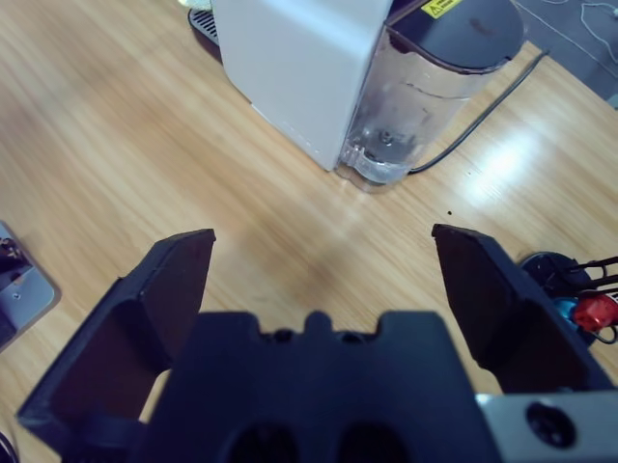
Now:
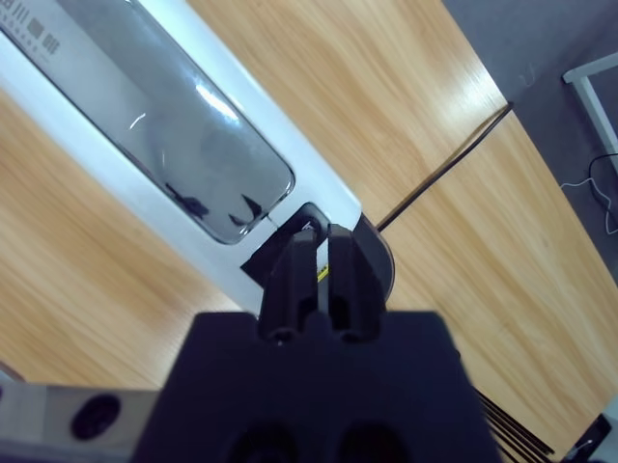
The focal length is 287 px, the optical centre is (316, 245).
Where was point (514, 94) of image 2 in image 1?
hidden
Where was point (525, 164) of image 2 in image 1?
[582, 96]
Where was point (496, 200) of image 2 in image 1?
[570, 123]
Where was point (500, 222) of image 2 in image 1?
[583, 143]
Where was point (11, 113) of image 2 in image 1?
[123, 50]
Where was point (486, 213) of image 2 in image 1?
[565, 134]
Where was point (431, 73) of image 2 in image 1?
hidden
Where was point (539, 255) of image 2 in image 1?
out of view
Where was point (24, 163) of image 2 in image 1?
[127, 83]
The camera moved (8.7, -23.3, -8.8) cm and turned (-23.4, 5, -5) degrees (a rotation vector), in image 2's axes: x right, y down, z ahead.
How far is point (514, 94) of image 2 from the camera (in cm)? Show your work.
Same point in image 1: hidden, so can't triangulate
Depth by eye ~ 127.1 cm
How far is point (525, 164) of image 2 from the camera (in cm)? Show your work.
Same point in image 1: (582, 96)
Lens distortion: too large to triangulate
Depth by eye ~ 43.2 cm
